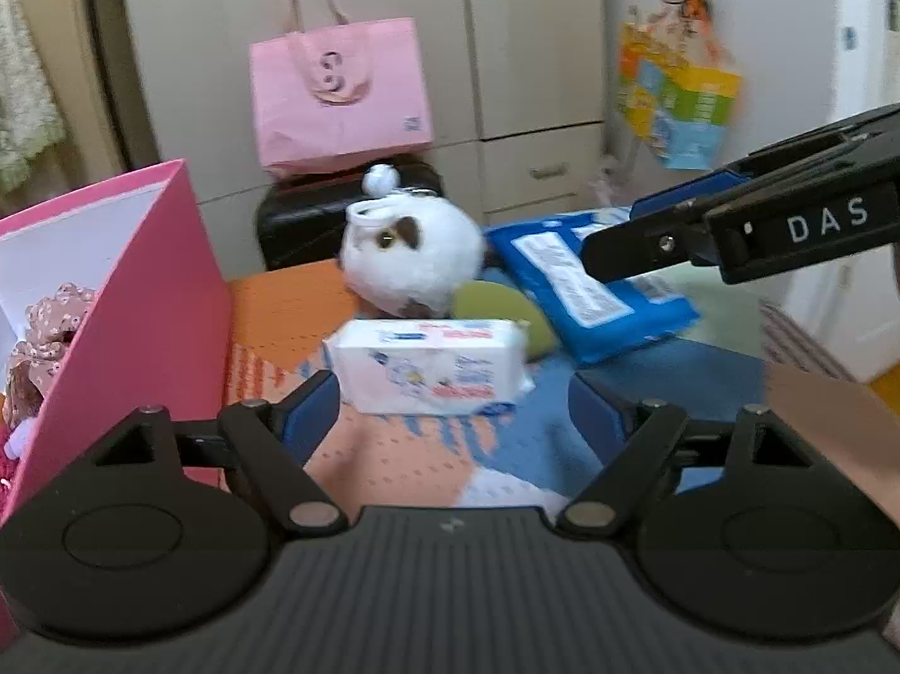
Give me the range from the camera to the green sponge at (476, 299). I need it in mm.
230 millimetres, roughly.
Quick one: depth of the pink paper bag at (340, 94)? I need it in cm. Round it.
The camera is 79 centimetres from the pink paper bag at (340, 94).
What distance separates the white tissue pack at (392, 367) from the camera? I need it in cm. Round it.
It's about 20 centimetres away.
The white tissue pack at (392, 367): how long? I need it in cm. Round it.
Estimated 9 centimetres.
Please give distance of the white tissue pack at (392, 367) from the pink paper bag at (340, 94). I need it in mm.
About 708 millimetres apart.
